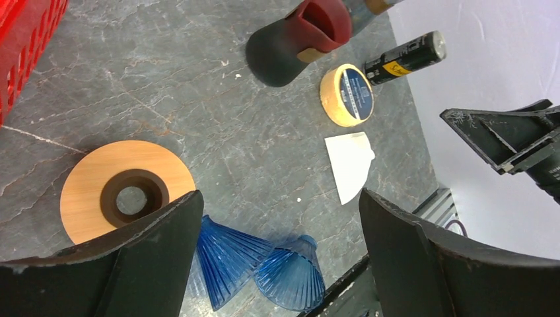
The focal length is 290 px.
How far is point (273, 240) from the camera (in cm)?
39.9
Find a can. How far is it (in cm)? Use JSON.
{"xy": [422, 52], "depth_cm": 50.1}
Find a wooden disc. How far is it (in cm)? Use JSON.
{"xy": [125, 164], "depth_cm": 27.6}
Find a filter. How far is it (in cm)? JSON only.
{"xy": [288, 277], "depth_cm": 36.8}
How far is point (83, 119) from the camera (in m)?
0.281
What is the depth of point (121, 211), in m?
0.290
